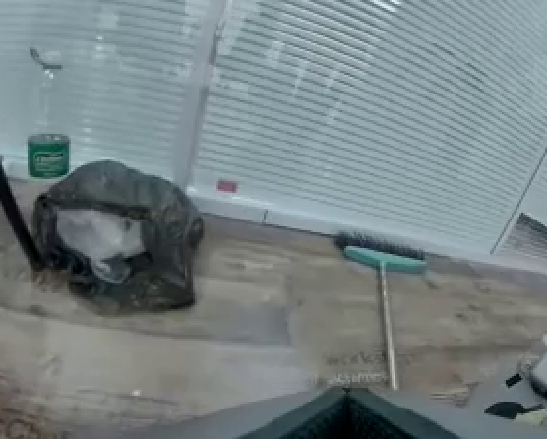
Compute the depth of the surface at <235, 121> in camera coordinates.
A) 73.3 cm B) 45.3 cm
=> A)
Is the separation between the surface at <180, 144> and the camera under 180 cm?
A) No B) Yes
=> B)
I need to know: is the surface at <241, 38> nearer the camera than the surface at <231, 205> is?
A) Yes B) No
=> A)
What's the camera depth reading for the surface at <303, 280>?
A) 61.3 cm B) 102.1 cm
=> A)
What's the length of the vector from the surface at <241, 38> to the surface at <231, 205>?
A) 23.9 cm B) 14.0 cm C) 40.9 cm D) 70.1 cm
=> C)
Say how much deeper the surface at <209, 260> sits than the surface at <97, 365>.
A) 89.8 cm B) 14.9 cm C) 27.1 cm D) 49.3 cm
=> C)
I need the actual distance from the surface at <97, 365> to the surface at <209, 260>, not the on-screen one.
A) 6.5 cm B) 30.1 cm C) 14.0 cm D) 3.0 cm
=> B)
